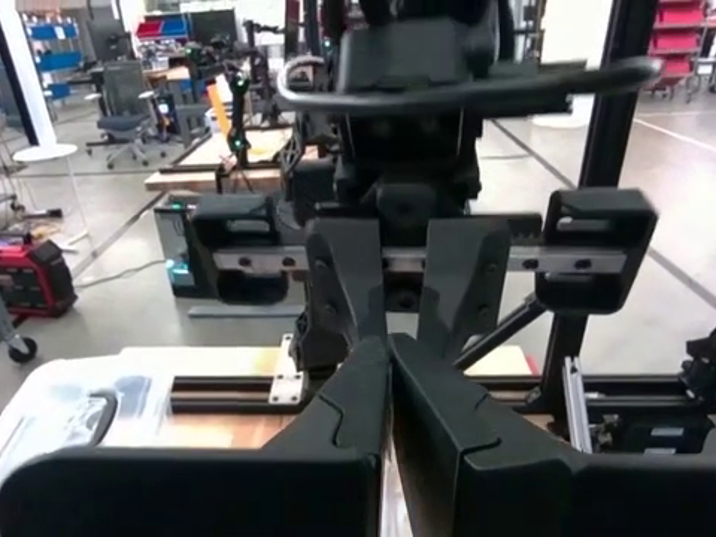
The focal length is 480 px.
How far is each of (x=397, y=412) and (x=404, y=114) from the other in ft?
0.39

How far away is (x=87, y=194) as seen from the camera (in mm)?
4288

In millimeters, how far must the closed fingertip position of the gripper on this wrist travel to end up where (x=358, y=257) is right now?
81

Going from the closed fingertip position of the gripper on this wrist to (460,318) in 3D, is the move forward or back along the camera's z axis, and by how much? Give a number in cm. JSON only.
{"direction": "forward", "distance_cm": 6.8}

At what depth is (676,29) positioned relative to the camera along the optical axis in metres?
5.38

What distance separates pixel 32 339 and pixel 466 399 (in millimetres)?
2774

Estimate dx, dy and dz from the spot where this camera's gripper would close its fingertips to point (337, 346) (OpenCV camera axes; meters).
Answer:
(-0.037, 0.099, 0.626)

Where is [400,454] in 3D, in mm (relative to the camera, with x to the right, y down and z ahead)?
(8, 34, 88)

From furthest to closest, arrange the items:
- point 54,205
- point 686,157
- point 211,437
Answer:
point 686,157 → point 54,205 → point 211,437

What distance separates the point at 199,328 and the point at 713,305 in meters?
2.60

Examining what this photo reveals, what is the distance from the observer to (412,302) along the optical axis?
213 mm

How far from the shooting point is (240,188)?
2107mm

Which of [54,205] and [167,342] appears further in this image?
[54,205]

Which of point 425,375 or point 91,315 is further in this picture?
point 91,315

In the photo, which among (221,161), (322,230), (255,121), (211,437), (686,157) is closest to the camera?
(322,230)

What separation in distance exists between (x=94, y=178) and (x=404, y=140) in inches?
209.22

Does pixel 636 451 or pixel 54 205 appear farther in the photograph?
pixel 54 205

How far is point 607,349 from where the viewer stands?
2195 mm

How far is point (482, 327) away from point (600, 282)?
0.06m

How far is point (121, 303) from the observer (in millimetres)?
2596

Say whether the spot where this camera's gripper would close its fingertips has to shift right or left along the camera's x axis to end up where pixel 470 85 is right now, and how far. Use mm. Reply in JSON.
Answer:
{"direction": "right", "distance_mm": 34}

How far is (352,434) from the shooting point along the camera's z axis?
62 millimetres

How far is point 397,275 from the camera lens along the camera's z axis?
0.21 metres

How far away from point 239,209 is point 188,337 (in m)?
2.26

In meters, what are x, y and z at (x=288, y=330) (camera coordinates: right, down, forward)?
(-0.326, 0.288, 2.237)

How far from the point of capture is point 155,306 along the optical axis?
2558mm

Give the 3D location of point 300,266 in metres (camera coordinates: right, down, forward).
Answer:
(-0.025, -0.001, 0.209)
